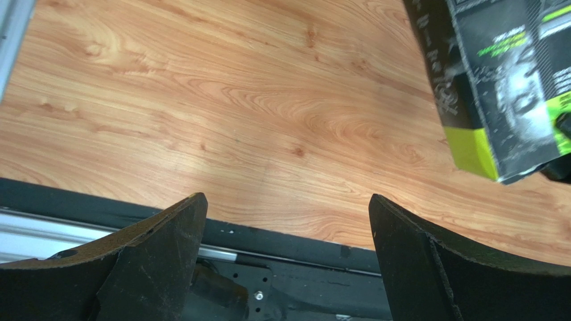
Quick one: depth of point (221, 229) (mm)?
391 millimeters
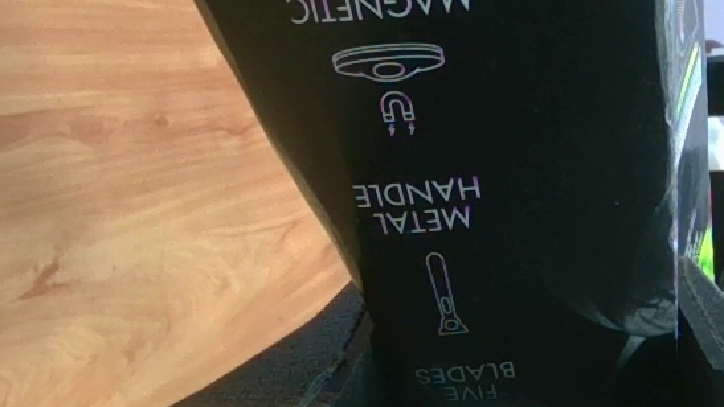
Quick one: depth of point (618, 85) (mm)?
83 millimeters
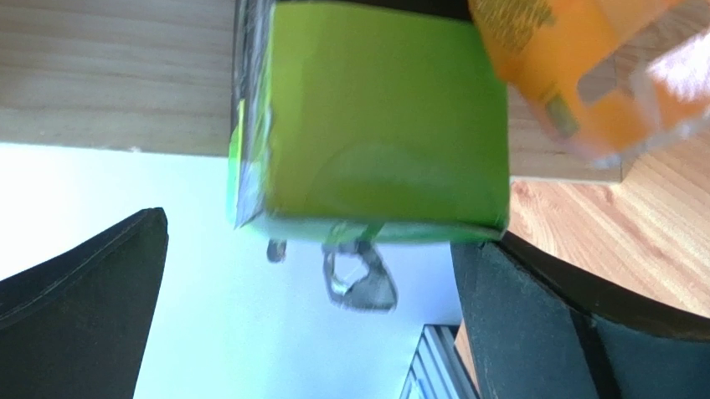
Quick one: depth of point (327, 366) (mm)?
692 millimeters
